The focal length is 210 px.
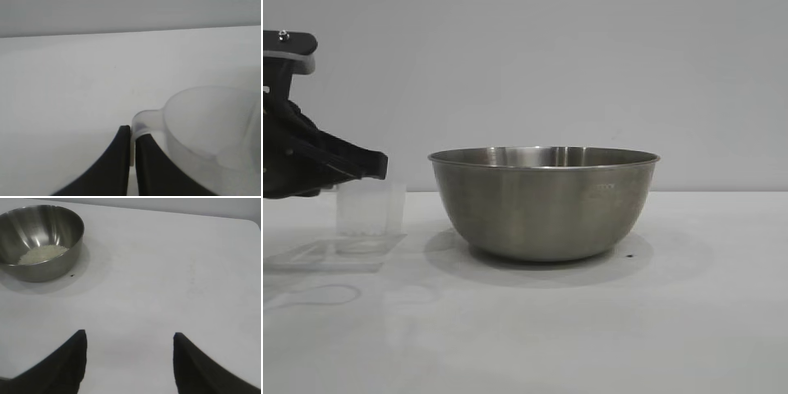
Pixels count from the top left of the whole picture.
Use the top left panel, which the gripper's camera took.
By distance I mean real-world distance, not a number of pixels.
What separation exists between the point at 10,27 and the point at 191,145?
1.234 feet

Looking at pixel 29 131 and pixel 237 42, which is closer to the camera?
pixel 29 131

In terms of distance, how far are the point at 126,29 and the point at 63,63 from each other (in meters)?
0.141

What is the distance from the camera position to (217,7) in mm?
364

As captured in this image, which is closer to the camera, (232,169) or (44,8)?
(232,169)

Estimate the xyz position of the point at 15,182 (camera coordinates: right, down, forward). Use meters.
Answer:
(-0.097, 0.074, 0.175)

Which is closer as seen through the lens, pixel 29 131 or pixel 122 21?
pixel 29 131

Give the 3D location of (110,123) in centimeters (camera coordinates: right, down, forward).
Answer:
(-2.4, 3.3, 22.2)

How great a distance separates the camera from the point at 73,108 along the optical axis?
24.4 cm

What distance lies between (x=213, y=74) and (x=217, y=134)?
98mm

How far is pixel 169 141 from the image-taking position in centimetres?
21.2

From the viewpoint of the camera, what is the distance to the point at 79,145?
0.202 m

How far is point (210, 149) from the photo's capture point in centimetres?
20.2

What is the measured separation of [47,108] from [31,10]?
21.6 cm

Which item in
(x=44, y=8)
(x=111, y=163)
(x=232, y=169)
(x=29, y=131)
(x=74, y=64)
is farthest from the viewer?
(x=44, y=8)

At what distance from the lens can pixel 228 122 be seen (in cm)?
22.2

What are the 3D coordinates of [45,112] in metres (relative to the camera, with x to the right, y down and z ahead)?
(-0.099, 0.022, 0.239)

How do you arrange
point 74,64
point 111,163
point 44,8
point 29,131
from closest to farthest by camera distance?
point 111,163, point 29,131, point 74,64, point 44,8

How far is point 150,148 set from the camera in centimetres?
9.3

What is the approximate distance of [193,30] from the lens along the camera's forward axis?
1.258 ft

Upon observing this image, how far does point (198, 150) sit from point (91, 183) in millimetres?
158

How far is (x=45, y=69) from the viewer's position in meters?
0.307

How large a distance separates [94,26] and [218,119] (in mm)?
275
